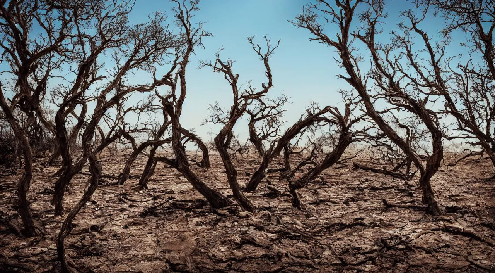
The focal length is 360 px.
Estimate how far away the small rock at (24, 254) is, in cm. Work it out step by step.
Edges: (13, 255), (32, 255)
Actual size ~ 37.4 cm
Apparent size = 32 - 13 = 19 px
Distance = focal length * actual size / apparent size = 360 * 37.4 / 19 = 708.6 cm
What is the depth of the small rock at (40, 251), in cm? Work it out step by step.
Edges: (30, 253), (47, 248)
Actual size ~ 36.6 cm
Apparent size = sqrt((47 - 30)**2 + (253 - 248)**2) = 18 px
Distance = focal length * actual size / apparent size = 360 * 36.6 / 18 = 732.0 cm
